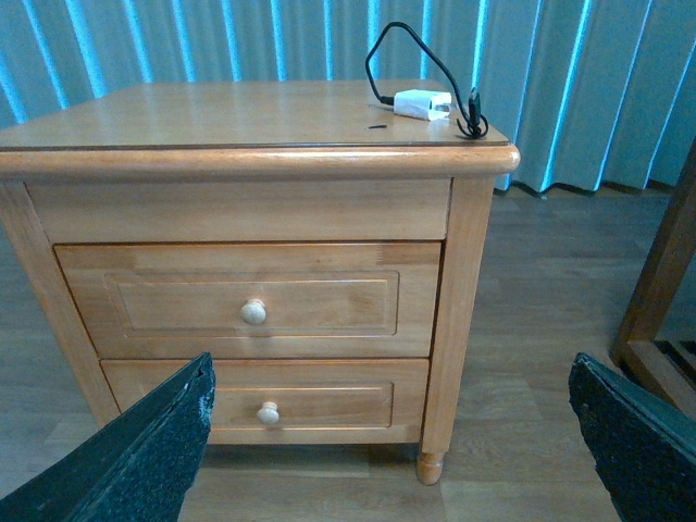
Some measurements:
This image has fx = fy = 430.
Determine the axial distance between the fingertips and the white adapter. Answer in m. Return JSON.
=> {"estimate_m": 0.383}
If we only count the gripper's forward direction, how far is the drawer knob at (252,312) from the fingertips? Answer in m. Return JSON.
=> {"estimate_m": 0.275}
From the jaws, how far left or right is the drawer knob at (252,312)? Answer in m. Return JSON. Count left as positive.
=> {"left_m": 0.104}
